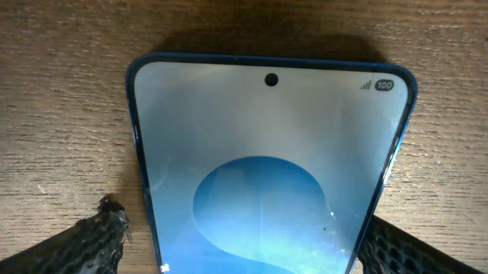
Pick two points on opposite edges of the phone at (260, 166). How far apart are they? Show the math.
Actual size ≈ 7.5 cm
Opposite edges: (139, 161), (388, 172)
Size in pixels = √((388 - 139)² + (172 - 161)²) = 249 px
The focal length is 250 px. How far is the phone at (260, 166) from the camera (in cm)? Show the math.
Distance = focal length · actual size / size in pixels = 250 · 7.5 / 249 = 7.5 cm
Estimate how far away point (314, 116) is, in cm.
6.6
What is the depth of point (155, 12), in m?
0.07
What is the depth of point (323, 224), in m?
0.08
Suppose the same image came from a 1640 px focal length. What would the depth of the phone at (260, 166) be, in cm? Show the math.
Distance = focal length · actual size / size in pixels = 1640 · 7.5 / 249 = 49.4 cm
